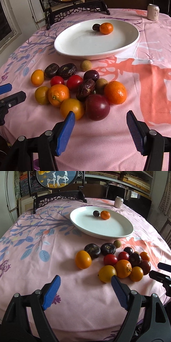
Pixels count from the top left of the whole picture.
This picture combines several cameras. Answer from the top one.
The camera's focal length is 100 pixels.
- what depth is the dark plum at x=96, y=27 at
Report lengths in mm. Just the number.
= 313
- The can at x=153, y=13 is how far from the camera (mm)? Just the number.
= 328
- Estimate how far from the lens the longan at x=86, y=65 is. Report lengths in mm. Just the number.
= 214
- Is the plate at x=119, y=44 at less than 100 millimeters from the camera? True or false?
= false
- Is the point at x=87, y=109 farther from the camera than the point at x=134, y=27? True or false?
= false
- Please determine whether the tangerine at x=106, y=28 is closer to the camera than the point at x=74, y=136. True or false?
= false
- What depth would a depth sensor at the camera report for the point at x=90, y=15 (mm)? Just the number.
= 513
